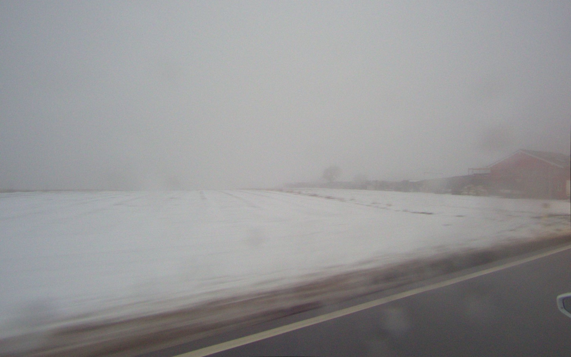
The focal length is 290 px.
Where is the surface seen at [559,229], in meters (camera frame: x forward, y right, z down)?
(9.16, 8.49, 1.46)

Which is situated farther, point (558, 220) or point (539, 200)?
point (558, 220)

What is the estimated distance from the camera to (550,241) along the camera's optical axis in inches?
304

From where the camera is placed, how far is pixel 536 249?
264 inches

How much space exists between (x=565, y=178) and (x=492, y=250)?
41.8 metres

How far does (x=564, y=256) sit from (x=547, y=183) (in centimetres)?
4795

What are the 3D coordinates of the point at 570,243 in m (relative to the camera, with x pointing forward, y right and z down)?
(7.34, 7.10, 1.51)

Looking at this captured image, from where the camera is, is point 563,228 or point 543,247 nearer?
point 543,247

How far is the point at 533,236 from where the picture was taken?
8055 millimetres

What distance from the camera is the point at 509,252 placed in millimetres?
6452

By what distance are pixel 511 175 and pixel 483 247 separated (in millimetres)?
50956

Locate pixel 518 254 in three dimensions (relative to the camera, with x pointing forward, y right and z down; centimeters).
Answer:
(616, 486, 150)

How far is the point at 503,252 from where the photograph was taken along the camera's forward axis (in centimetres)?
630

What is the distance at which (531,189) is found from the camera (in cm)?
4384

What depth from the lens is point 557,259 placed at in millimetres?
5826

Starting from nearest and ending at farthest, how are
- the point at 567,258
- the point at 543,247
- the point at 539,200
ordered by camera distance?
1. the point at 567,258
2. the point at 543,247
3. the point at 539,200

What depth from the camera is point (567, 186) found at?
3588 centimetres

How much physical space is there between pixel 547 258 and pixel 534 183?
49072 mm

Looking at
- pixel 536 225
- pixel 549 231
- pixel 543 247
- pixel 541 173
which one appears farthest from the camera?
pixel 541 173

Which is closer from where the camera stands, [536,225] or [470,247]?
[470,247]

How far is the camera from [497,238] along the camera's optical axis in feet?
24.0

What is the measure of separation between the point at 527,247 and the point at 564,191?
134 ft

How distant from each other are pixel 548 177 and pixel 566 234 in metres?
44.2
